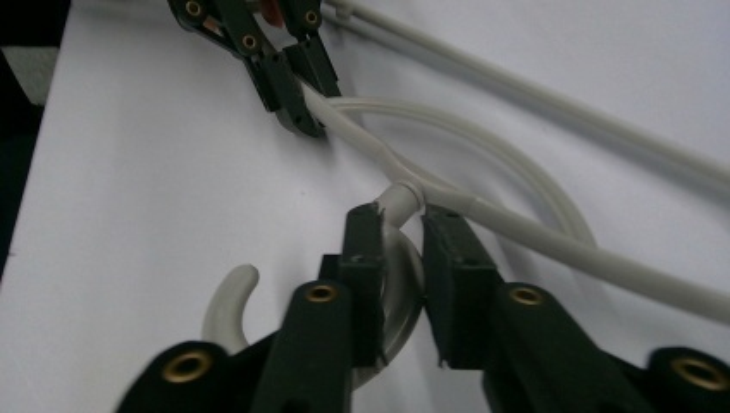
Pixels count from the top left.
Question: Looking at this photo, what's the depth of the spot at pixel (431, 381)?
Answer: Depth: 13.2 centimeters.

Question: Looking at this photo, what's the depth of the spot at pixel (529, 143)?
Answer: Depth: 18.8 centimeters.

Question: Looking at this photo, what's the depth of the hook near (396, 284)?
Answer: Depth: 9.9 centimeters.

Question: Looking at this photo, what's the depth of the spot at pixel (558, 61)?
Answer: Depth: 22.1 centimeters.

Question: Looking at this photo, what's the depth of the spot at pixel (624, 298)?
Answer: Depth: 14.4 centimeters.

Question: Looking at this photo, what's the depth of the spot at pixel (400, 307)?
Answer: Depth: 9.5 centimeters.

